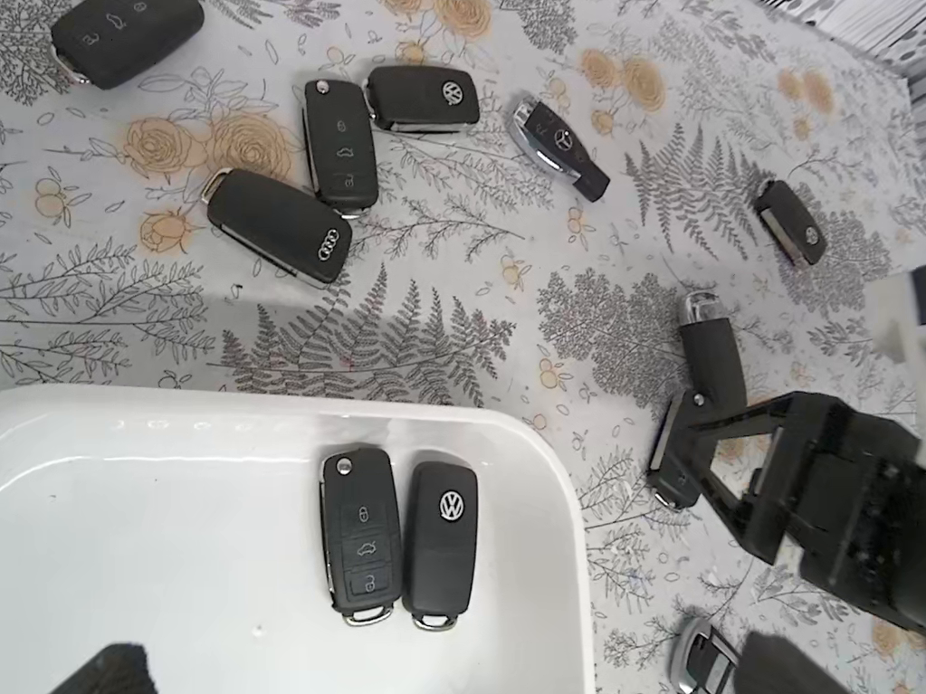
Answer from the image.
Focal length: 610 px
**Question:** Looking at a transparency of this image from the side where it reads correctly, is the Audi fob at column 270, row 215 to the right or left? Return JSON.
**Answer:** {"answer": "left"}

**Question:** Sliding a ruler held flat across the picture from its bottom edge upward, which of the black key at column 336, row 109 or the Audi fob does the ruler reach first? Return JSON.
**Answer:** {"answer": "the Audi fob"}

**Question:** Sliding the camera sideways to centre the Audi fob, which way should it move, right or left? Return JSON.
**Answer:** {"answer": "left"}

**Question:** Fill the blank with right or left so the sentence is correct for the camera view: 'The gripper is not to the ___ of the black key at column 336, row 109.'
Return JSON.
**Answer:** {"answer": "left"}

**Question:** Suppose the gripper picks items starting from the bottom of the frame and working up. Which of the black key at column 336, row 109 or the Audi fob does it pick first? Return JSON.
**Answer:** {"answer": "the Audi fob"}

